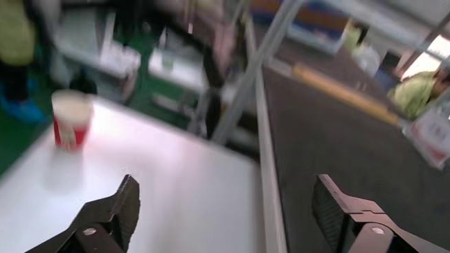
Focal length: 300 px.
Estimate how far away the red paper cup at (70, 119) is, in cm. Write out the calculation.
Actual span ≈ 6.5 cm
Endpoints: (54, 121), (90, 118)
Span in pixels = √((90 − 54)² + (121 − 118)²) = 36 px
Depth = focal length × actual span / span in pixels = 300 × 6.5 / 36 = 54.2 cm
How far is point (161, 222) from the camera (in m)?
0.565
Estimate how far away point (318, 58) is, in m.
1.061
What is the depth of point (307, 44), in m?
1.158
